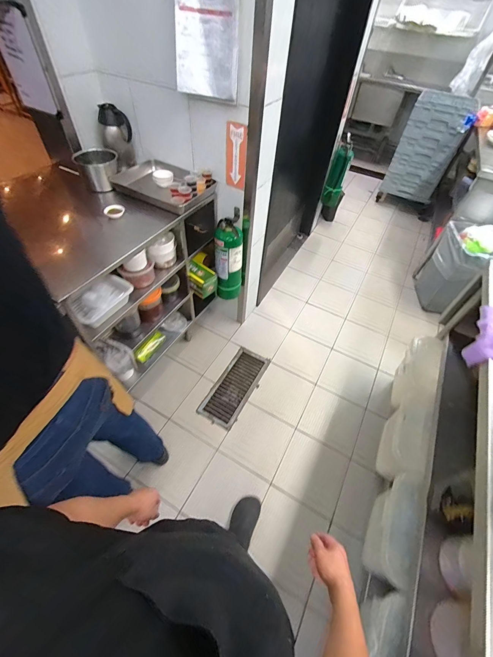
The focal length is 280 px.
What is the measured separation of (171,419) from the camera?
1530mm

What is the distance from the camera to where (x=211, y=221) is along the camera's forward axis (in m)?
1.502

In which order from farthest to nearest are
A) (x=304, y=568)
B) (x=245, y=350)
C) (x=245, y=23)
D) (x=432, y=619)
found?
(x=245, y=350)
(x=304, y=568)
(x=245, y=23)
(x=432, y=619)

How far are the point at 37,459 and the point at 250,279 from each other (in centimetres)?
145.4

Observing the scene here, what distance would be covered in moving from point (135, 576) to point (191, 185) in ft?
4.128

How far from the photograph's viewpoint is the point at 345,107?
1.937 metres

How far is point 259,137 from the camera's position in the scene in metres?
1.108

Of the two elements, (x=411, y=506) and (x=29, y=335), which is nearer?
(x=29, y=335)

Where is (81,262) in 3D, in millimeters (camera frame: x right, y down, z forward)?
(-710, -285, 1219)

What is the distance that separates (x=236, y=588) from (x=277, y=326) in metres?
1.767

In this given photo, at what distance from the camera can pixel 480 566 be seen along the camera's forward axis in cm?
54.1

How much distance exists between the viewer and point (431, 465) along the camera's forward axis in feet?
3.202

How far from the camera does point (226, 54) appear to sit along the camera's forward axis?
0.925 meters

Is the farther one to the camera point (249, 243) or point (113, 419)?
point (249, 243)

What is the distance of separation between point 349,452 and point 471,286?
0.971 m

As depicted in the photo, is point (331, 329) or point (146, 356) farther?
point (331, 329)

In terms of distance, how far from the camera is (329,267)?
246.0 centimetres

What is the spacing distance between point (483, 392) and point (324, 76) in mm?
1902

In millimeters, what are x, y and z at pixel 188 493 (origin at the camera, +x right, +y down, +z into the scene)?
(-271, 771, 1327)

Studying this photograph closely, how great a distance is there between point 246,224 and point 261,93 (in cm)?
50.5

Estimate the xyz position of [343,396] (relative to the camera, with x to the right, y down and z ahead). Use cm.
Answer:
(58.0, 40.4, 168.8)

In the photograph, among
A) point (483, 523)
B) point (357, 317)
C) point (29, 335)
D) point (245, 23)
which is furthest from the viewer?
point (357, 317)

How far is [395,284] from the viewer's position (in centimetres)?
238.0
